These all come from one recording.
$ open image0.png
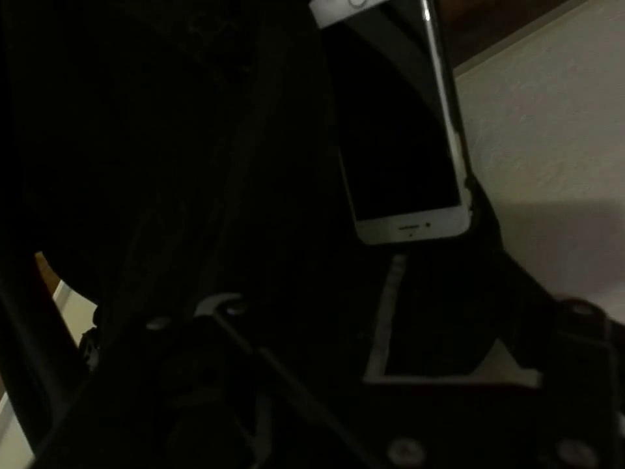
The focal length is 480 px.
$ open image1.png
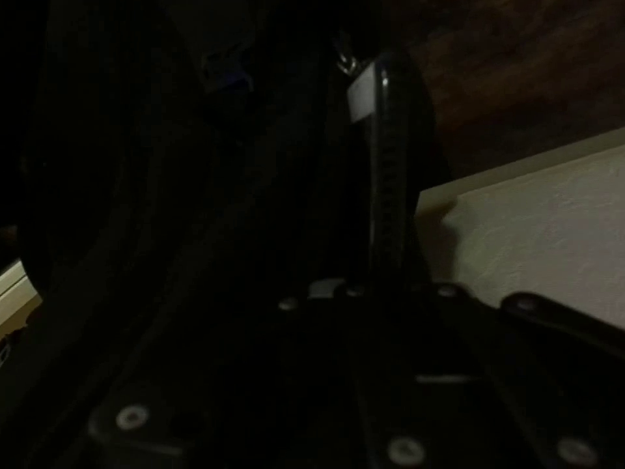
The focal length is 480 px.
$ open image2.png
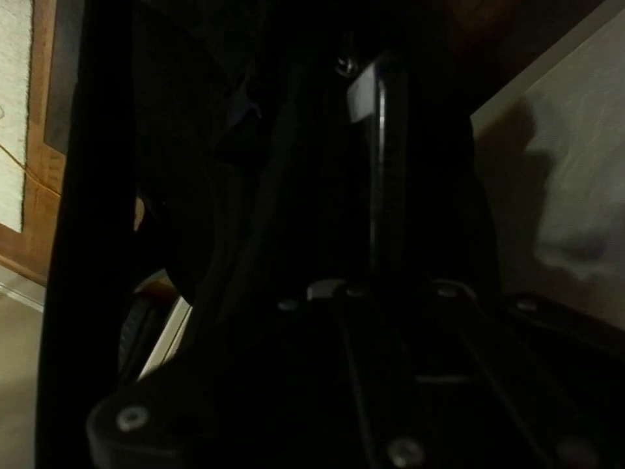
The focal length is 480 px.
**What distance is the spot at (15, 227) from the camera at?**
Around 88.0 inches

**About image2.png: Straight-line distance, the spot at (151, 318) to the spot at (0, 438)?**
Around 35.5 inches

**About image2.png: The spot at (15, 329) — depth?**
Around 94.1 inches

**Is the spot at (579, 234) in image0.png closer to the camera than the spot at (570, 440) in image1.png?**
No

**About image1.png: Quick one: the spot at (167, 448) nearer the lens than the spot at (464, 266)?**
Yes

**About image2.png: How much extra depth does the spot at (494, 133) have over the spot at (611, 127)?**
Around 4.0 inches

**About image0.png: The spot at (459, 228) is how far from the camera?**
Around 10.3 inches

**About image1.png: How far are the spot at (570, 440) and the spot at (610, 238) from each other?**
Around 9.1 inches

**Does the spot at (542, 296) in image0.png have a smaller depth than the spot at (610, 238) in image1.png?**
Yes

